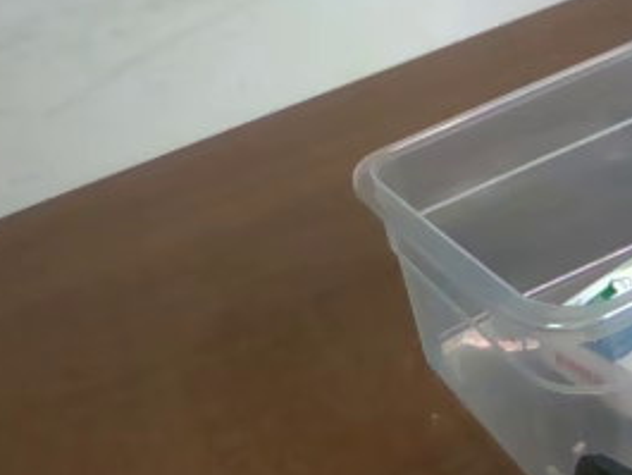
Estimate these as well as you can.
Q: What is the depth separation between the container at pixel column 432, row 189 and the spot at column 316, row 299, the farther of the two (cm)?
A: 8.6 cm
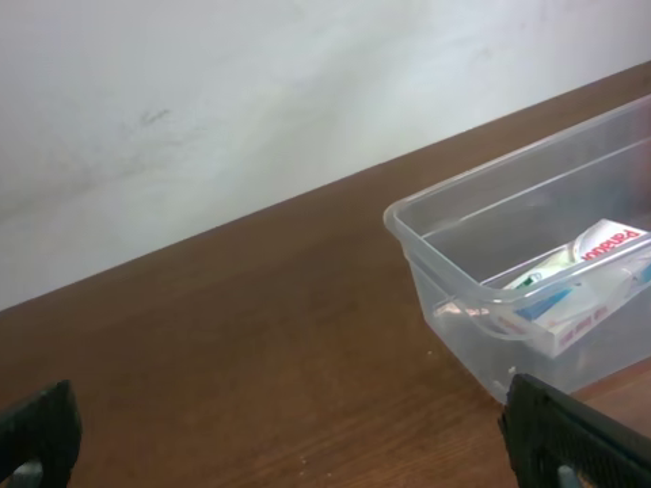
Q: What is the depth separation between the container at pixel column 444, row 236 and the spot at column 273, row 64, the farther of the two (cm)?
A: 21.5 cm
